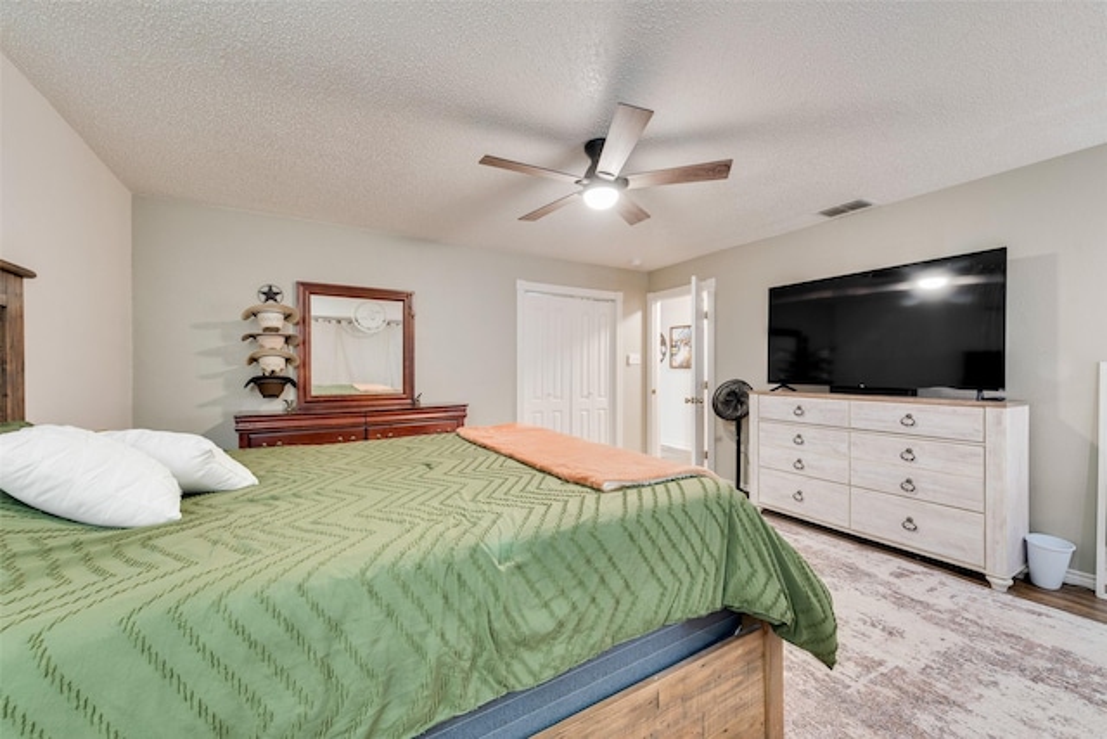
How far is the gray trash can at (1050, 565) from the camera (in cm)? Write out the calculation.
Edge pixels: (1050, 534), (1050, 590)
Real span ≈ 30.0 cm
Span in pixels = 590 - 534 = 56 px
Focal length ≈ 440 px
Depth = focal length × real span / span in pixels = 440 × 30.0 / 56 = 235.7 cm
